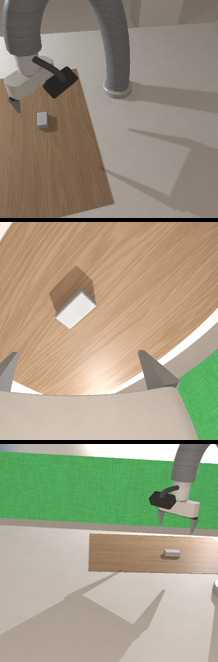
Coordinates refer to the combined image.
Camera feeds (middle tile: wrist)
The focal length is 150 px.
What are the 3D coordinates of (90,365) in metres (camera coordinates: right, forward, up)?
(-0.033, 0.257, -0.061)

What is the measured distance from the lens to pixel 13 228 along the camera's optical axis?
0.111 metres

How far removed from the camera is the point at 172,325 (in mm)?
240

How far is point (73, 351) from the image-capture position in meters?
0.231

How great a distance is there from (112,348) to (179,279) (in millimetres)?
152

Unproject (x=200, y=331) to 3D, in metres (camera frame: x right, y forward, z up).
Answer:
(0.190, 0.269, -0.002)

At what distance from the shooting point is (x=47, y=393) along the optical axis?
293mm

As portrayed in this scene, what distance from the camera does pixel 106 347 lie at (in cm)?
23.9

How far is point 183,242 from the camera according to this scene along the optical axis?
162 mm

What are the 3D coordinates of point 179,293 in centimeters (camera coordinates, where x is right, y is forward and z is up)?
(11.1, 20.6, 5.6)

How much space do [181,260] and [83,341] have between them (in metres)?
0.190

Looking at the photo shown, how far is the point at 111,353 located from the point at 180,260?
0.601 ft

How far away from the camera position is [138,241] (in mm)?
154

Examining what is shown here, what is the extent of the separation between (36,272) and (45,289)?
0.025 meters

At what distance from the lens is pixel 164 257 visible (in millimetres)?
170

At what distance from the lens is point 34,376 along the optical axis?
0.252 metres

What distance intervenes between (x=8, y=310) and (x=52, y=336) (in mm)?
75

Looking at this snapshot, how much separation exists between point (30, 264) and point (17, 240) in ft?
0.109
